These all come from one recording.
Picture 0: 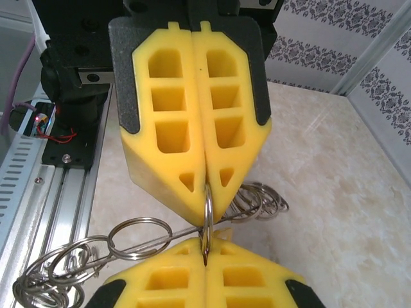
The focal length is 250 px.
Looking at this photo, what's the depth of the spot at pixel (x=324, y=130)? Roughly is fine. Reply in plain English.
66 centimeters, roughly.

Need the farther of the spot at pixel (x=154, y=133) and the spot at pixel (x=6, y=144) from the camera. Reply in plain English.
The spot at pixel (x=6, y=144).

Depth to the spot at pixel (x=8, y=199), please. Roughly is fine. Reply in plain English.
33 centimeters from the camera.

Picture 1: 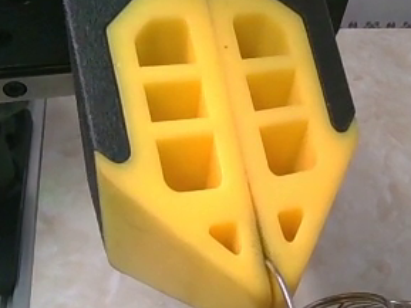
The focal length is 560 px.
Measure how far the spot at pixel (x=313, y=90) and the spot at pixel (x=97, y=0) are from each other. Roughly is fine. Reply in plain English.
They're about 4 centimeters apart.

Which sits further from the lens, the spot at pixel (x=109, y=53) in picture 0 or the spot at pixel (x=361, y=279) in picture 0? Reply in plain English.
I think the spot at pixel (x=361, y=279) in picture 0.

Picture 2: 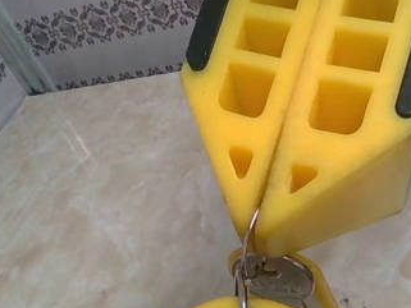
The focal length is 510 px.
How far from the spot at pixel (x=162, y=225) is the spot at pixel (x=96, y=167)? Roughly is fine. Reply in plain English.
Straight line: 17 centimeters.

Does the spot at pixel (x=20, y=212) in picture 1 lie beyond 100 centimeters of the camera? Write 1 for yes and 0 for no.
0

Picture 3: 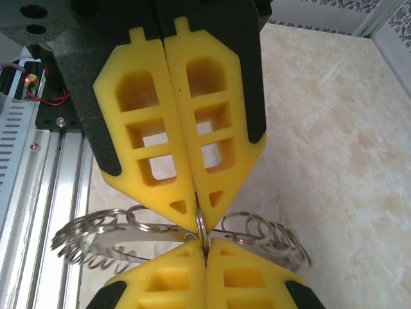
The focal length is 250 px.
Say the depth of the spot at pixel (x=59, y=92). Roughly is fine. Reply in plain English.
Maybe 38 centimeters.

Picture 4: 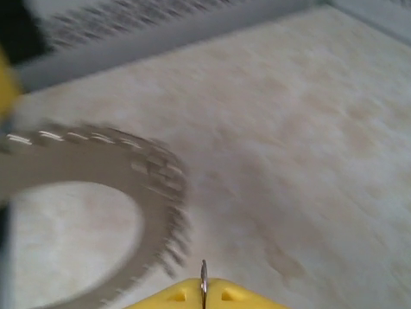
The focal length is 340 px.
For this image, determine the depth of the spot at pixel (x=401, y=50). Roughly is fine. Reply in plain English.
Its depth is about 62 centimeters.

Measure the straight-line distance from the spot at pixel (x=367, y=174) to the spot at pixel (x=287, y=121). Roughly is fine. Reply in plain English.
It's about 14 centimeters.

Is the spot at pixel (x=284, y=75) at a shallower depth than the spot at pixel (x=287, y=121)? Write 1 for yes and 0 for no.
0

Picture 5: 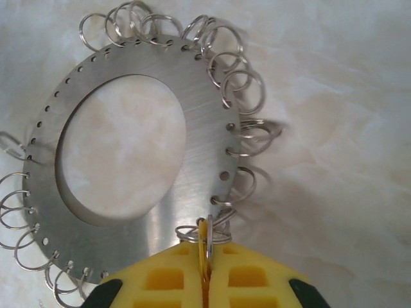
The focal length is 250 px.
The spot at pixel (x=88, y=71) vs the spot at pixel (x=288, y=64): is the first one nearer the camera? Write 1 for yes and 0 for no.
0

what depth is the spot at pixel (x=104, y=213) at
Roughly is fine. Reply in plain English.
It's 14 centimeters away.

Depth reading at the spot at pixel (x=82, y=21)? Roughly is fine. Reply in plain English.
The spot at pixel (x=82, y=21) sits about 17 centimeters away.

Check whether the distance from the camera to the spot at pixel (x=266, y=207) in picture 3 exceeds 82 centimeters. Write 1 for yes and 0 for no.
0

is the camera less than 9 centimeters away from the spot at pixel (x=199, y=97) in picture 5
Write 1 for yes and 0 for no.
0

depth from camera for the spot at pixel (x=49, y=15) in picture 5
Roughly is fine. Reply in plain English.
19 centimeters or so.

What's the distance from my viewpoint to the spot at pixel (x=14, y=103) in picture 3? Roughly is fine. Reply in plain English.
Depth: 37 centimeters.

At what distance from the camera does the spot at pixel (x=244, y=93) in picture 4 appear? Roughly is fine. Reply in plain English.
The depth is 57 centimeters.

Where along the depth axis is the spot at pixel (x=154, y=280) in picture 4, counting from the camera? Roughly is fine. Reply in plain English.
Approximately 35 centimeters.

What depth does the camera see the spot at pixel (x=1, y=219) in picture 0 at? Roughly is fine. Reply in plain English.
I'd say 31 centimeters.

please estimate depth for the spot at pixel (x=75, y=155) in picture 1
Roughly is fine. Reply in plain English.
Roughly 51 centimeters from the viewpoint.

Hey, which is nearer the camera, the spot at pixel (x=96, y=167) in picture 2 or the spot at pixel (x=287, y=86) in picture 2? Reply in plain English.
The spot at pixel (x=287, y=86) in picture 2 is closer.

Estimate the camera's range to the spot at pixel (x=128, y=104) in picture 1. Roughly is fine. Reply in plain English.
Maybe 10 centimeters.

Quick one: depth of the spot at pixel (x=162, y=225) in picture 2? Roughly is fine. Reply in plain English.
I'd estimate 53 centimeters.

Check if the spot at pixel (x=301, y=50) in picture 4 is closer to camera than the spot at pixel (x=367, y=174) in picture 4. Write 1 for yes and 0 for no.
0

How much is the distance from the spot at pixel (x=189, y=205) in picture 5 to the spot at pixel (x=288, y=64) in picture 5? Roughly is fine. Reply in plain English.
About 9 centimeters apart.

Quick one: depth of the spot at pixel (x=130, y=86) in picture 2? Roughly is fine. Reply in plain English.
I'd say 79 centimeters.

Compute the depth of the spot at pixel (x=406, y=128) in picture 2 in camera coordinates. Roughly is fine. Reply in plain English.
It's about 9 centimeters away.

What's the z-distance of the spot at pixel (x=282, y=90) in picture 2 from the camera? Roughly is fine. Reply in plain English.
The depth is 10 centimeters.

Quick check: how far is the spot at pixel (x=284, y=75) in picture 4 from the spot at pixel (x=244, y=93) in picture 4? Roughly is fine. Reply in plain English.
Estimated: 9 centimeters.

